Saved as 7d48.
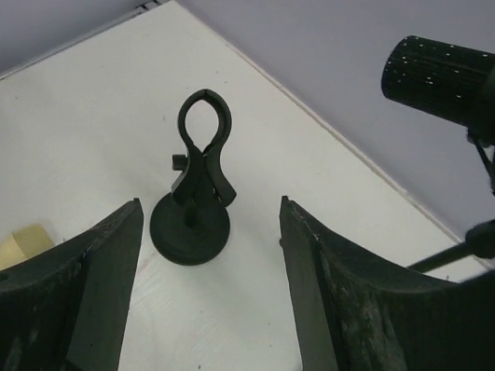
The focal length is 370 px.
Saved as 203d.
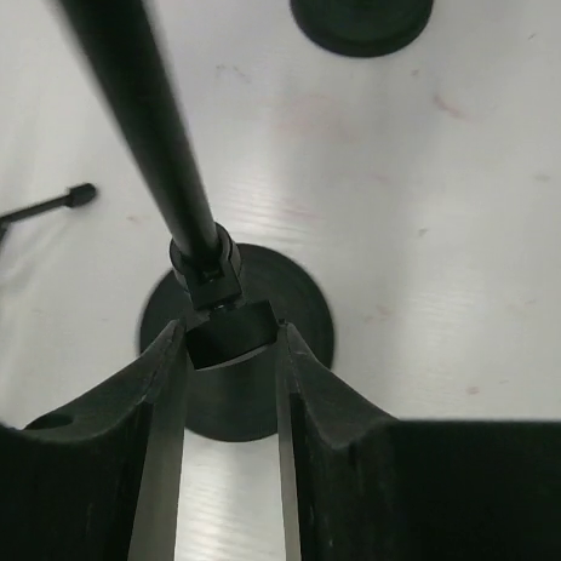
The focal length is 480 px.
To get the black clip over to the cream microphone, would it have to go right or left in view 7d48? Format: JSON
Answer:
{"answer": "left"}
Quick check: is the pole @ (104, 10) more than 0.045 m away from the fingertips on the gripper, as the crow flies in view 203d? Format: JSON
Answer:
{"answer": true}
